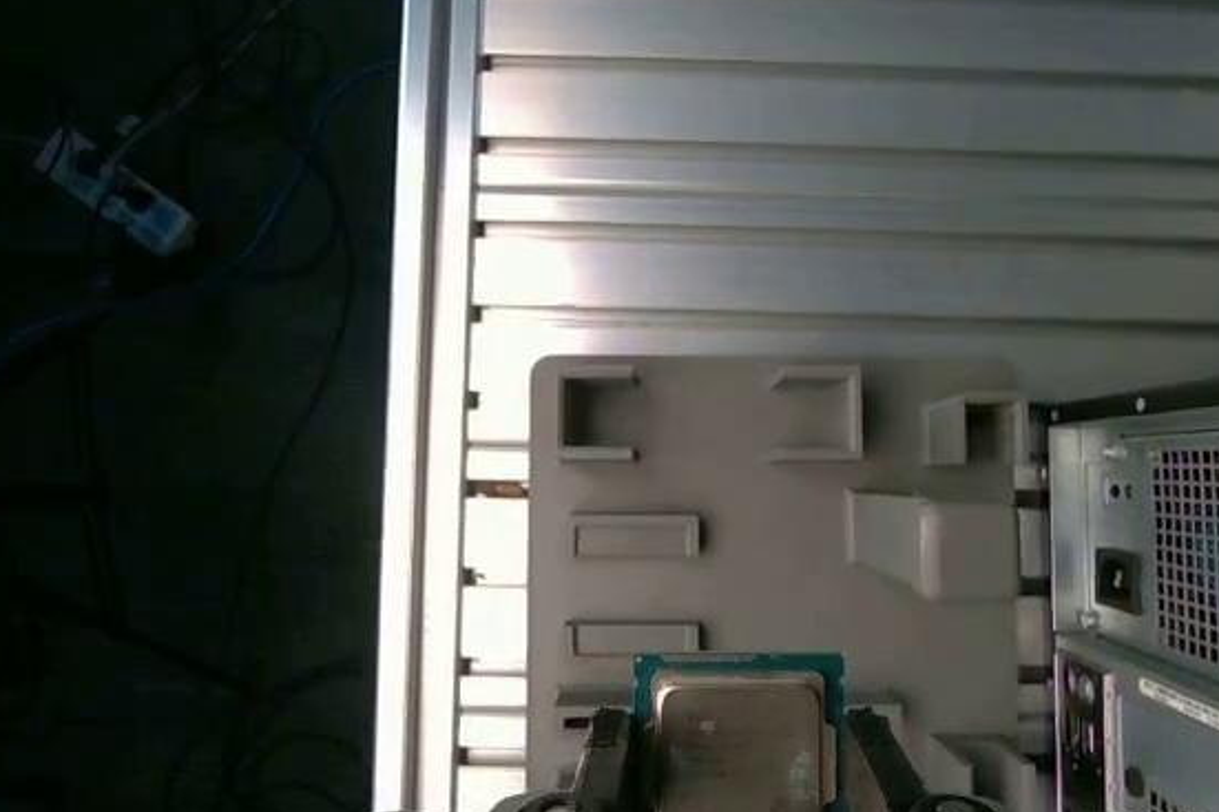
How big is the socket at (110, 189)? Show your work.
Actual size ≈ 24.2 cm
Opposite edges: (46, 143), (186, 244)
Apparent size = √((186 − 46)² + (244 − 143)²) = 173 px
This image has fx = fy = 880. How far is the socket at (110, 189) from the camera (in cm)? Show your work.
Distance from the camera = focal length × actual size ÷ apparent size = 880 × 24.2 ÷ 173 = 123.1 cm
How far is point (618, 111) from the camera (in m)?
0.410
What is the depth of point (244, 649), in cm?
120.9
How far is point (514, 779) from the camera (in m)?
0.390
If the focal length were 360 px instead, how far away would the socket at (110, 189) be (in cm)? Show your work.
Distance from the camera = focal length × actual size ÷ apparent size = 360 × 24.2 ÷ 173 = 50.4 cm
